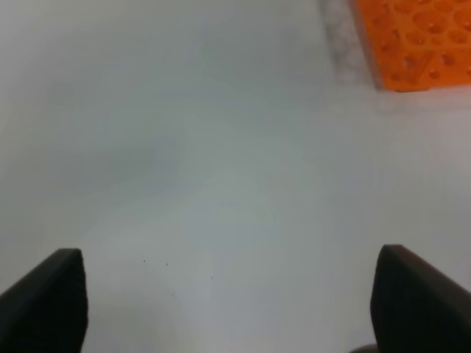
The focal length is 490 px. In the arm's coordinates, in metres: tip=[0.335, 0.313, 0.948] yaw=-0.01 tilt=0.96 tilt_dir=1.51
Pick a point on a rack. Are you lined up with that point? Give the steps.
Rack: at (414, 26)
Spot straight below the gripper: below the image
Offset right in the image ≈ 0.176 m
Offset up in the image ≈ 0.277 m
Image right, in the arm's axes = (cos(yaw), sin(yaw)) = (cos(-0.01), sin(-0.01)) = (1.000, -0.010)
Image up, in the arm's axes = (-sin(yaw), cos(yaw)) = (0.010, 1.000)
Move = offset right · image right + offset up · image up = 0.176 · (1.000, -0.010) + 0.277 · (0.010, 1.000) = (0.179, 0.275) m
Goal = tip + move = (0.335, 0.313) + (0.179, 0.275) = (0.514, 0.588) m
Length of the move = √(0.179² + 0.275²) = 0.328 m
Lined up (within 0.02 m)? 0.328 ≥ 0.02, so no
